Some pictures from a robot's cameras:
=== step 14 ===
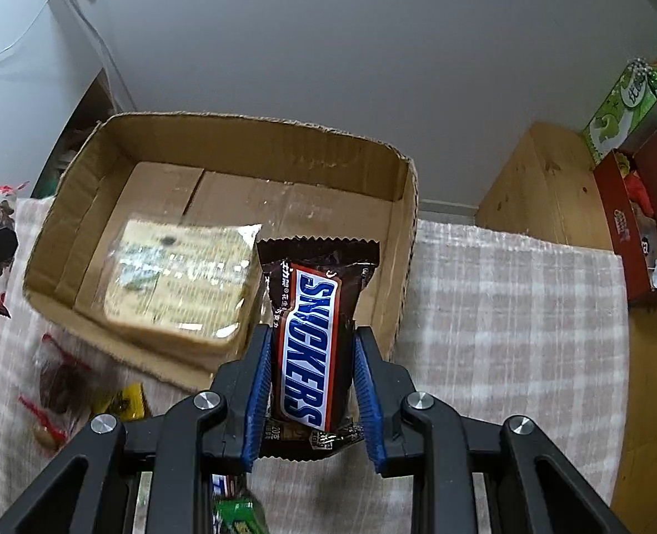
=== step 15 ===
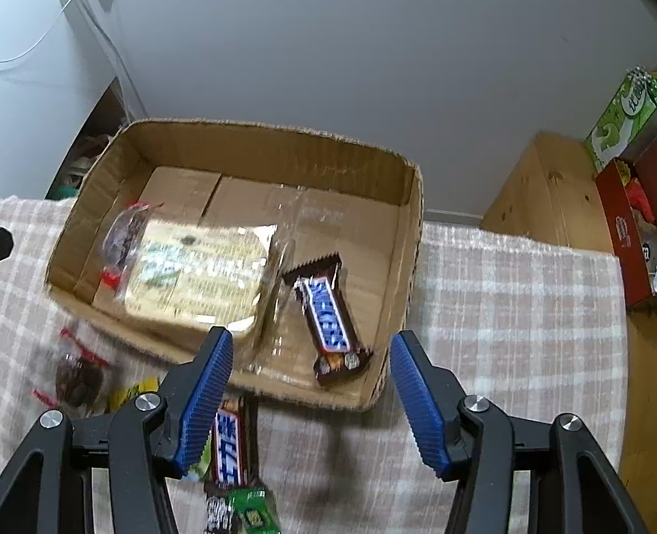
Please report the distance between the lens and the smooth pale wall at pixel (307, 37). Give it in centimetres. Close to 51.1cm.
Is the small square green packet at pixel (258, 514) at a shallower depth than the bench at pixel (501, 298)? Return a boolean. True
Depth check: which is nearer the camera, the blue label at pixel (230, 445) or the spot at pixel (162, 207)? It looks like the blue label at pixel (230, 445) is nearer.
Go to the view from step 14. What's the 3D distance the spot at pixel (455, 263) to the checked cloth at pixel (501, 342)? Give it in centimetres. The distance is about 7.0cm.
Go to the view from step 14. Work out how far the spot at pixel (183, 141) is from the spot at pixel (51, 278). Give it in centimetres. Roughly 15.8cm in a straight line.
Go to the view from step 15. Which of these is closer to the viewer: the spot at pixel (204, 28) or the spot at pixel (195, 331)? That's the spot at pixel (195, 331).
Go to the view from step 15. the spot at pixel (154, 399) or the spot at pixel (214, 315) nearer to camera The closer one is the spot at pixel (154, 399).
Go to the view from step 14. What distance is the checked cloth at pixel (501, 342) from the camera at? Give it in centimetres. Maybe 22.5cm.
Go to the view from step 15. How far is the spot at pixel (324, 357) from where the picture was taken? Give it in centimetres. Its depth is about 22.0cm.
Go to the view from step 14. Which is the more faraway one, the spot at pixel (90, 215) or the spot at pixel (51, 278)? The spot at pixel (90, 215) is further.
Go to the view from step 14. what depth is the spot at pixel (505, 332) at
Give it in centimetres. Somewhere near 22.7cm.
